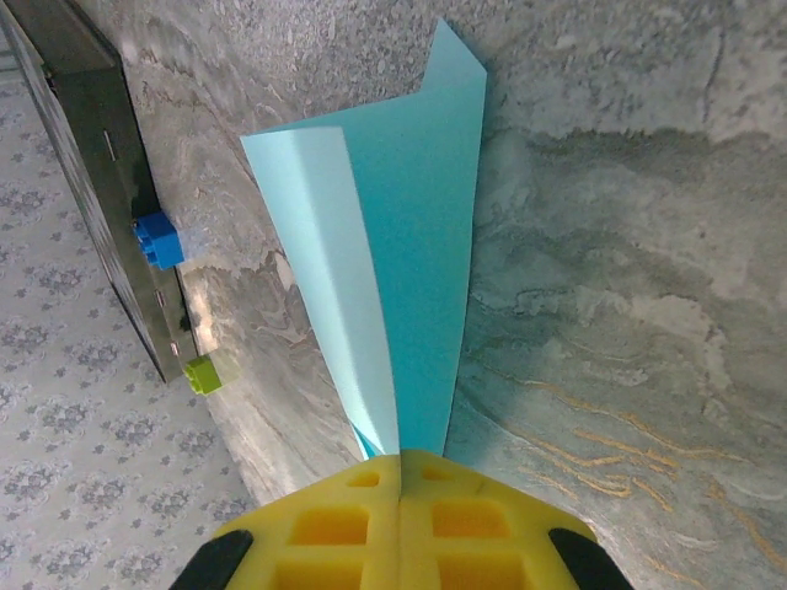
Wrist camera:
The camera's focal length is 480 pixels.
6 inches forward along the gripper axis — would that still leave it short of the green block at column 203, row 373?
a. No
b. Yes
b. Yes
If the end effector travels 5 inches straight along where it's pointed, does it stop short of the blue block at column 158, row 239?
a. No
b. Yes
b. Yes
Give the horizontal offset in the image from the fingertips to the green block at column 203, row 373.
a. left: 7.6 inches
b. right: 7.6 inches
a. left: 7.6 inches
